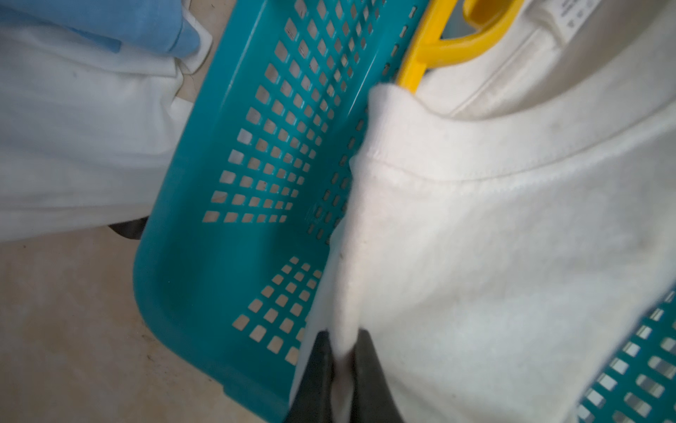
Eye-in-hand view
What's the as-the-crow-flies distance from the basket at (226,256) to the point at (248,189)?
Somewhere around 38 mm.
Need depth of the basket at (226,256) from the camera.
About 136 mm from the camera.
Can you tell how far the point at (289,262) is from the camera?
The depth is 183 mm.
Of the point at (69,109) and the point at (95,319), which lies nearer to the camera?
Going with the point at (69,109).
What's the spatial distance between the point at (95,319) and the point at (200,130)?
It comes to 267 mm.
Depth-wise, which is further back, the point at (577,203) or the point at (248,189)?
Farther: the point at (248,189)
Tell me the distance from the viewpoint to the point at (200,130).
It's 99 mm away.
